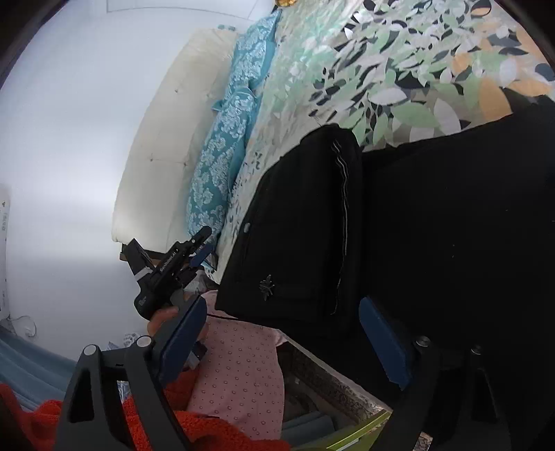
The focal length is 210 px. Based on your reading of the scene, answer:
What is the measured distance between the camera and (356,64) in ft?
0.721

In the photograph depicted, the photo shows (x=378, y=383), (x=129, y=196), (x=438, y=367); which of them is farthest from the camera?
(x=129, y=196)

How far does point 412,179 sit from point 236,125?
774mm

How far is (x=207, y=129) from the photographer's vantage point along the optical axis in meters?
0.943

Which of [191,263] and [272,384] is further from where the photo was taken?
[191,263]

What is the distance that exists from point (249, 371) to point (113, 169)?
1230 millimetres

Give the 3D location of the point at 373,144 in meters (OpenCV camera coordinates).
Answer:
(0.091, -0.092, 0.181)

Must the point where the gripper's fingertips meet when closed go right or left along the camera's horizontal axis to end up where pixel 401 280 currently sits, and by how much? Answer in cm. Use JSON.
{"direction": "right", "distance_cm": 8.1}

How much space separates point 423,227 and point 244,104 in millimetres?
797

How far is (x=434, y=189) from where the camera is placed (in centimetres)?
11.0

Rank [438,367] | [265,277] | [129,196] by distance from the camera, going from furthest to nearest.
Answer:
[129,196]
[265,277]
[438,367]

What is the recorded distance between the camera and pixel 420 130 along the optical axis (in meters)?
0.129

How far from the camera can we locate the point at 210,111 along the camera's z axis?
0.948m

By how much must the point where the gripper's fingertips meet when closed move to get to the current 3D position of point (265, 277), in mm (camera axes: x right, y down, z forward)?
(-15, -1, 63)

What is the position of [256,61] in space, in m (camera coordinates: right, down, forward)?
(-0.107, -0.791, 0.704)

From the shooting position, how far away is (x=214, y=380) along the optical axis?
0.285 metres

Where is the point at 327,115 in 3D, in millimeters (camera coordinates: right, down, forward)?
(69, -181, 270)

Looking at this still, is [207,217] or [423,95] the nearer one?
[423,95]

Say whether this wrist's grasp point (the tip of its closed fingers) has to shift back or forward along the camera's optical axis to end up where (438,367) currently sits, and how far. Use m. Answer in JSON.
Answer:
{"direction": "back", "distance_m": 0.079}

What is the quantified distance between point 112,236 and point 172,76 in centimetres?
97.4

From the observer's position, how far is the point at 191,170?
912 millimetres

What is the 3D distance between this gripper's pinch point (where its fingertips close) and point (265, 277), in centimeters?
6.6

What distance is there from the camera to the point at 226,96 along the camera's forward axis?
0.919 meters

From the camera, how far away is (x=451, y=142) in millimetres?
96

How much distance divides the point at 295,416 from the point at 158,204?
3.770 ft

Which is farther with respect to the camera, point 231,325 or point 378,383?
point 231,325

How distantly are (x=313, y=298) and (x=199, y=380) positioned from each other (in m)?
0.276
